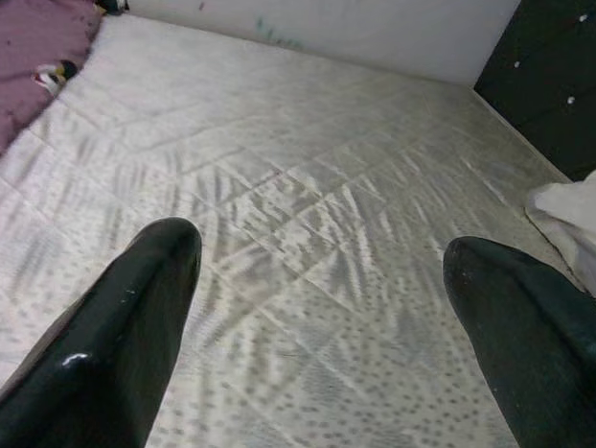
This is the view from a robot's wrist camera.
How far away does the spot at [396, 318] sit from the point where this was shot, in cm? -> about 57.2 centimeters
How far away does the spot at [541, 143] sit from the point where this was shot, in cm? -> about 118.6 centimeters
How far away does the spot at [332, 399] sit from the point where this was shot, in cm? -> about 45.8 centimeters
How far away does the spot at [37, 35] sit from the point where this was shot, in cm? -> about 87.2 centimeters
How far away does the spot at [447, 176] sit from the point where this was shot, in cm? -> about 93.7 centimeters
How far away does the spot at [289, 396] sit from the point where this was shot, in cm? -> about 44.9 centimeters
